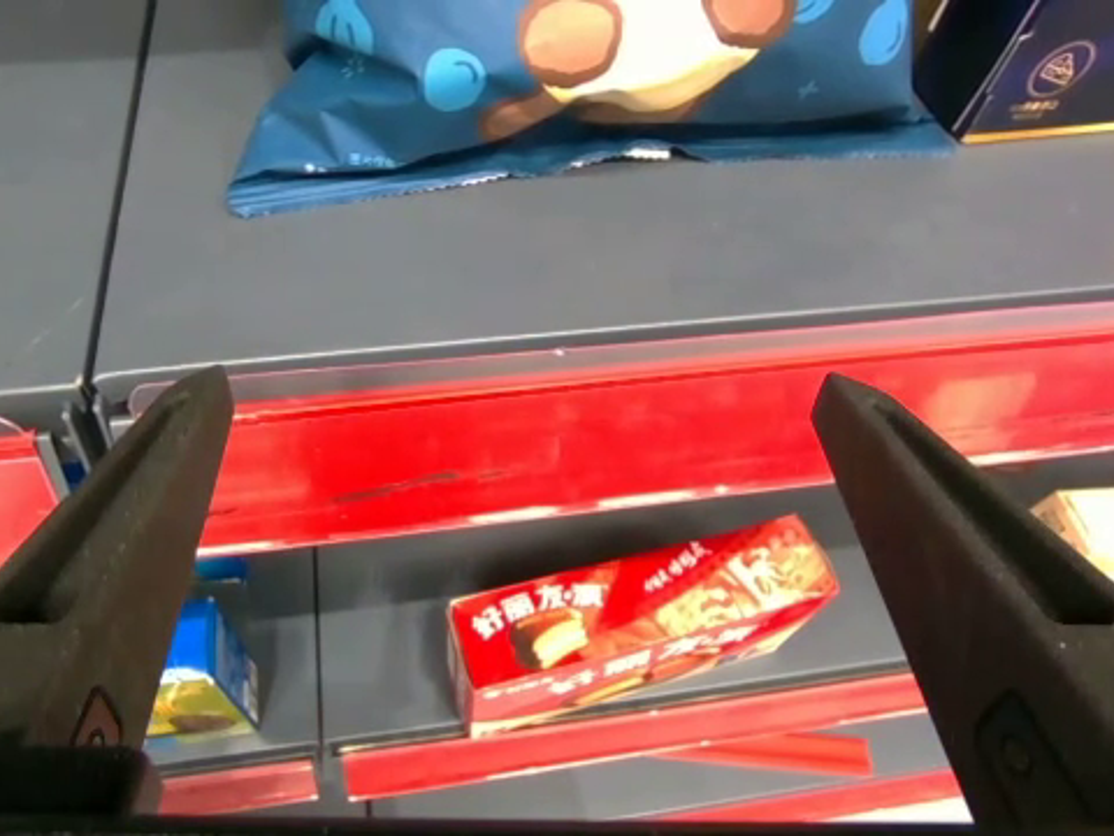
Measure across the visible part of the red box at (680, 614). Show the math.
Physical span: about 24.2 cm
Opposite edges: (458, 671), (834, 575)
Apparent span = sqrt((834 - 458)^2 + (671 - 575)^2) = 388 px
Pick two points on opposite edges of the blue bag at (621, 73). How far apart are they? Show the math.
Physical span: about 17.1 cm
Opposite edges: (265, 108), (910, 46)
Apparent span = sqrt((910 - 265)^2 + (108 - 46)^2) = 648 px
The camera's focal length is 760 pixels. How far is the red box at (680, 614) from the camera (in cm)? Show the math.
Distance = focal length * physical span / apparent span = 760 * 24.2 / 388 = 47.4 cm
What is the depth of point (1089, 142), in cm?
23.2
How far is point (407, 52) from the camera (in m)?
0.176
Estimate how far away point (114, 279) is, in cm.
19.0
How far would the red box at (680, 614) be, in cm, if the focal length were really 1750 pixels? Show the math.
Distance = focal length * physical span / apparent span = 1750 * 24.2 / 388 = 109.1 cm
